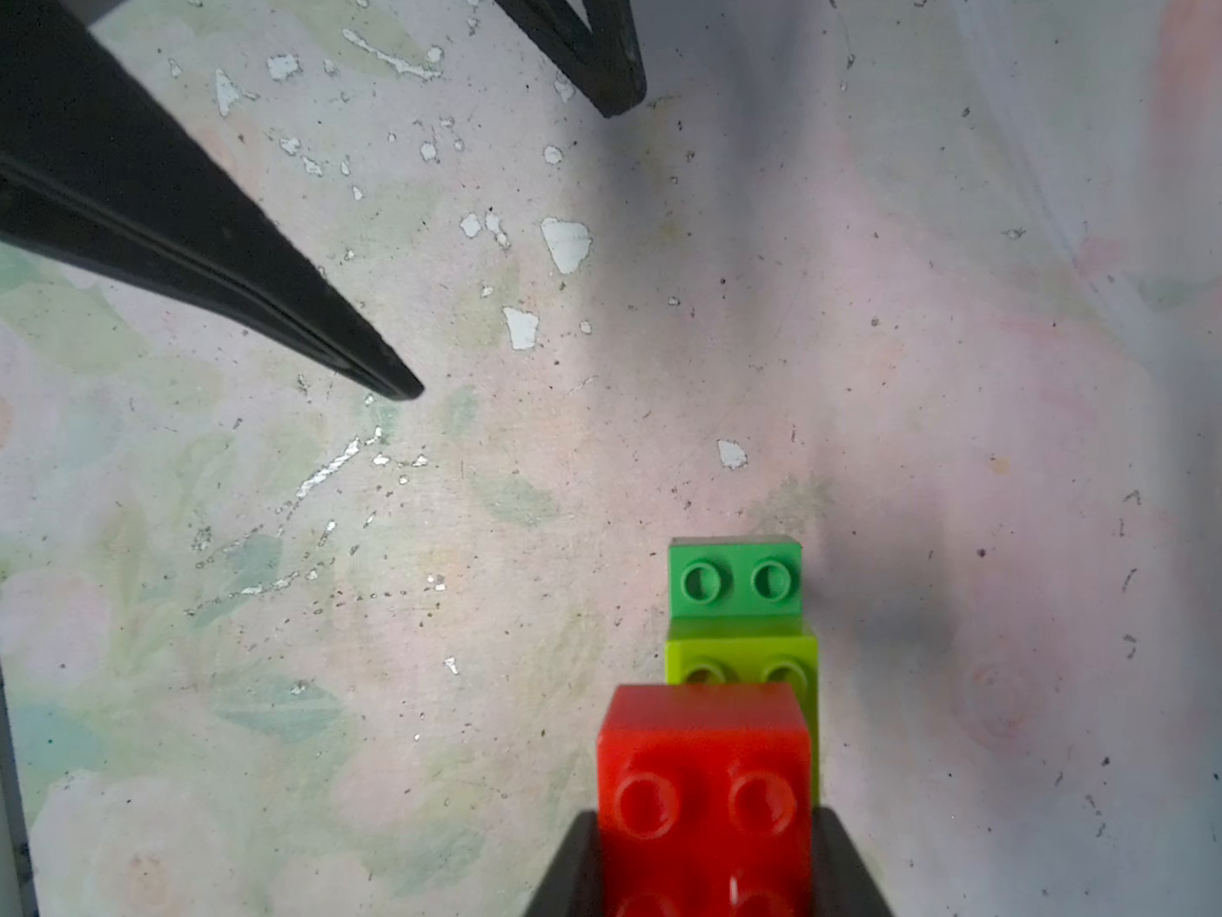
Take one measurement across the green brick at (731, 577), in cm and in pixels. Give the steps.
Real size ≈ 2.6 cm
Edge pixels: (670, 579), (801, 576)
Size in pixels = √((801 - 670)² + (579 - 576)²) = 131 px
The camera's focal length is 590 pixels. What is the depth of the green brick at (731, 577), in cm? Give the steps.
Depth = focal length · real size / size in pixels = 590 · 2.6 / 131 = 11.7 cm
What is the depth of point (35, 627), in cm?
23.8
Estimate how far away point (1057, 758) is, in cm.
24.5
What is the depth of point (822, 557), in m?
0.241
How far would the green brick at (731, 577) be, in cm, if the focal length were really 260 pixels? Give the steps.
Depth = focal length · real size / size in pixels = 260 · 2.6 / 131 = 5.2 cm
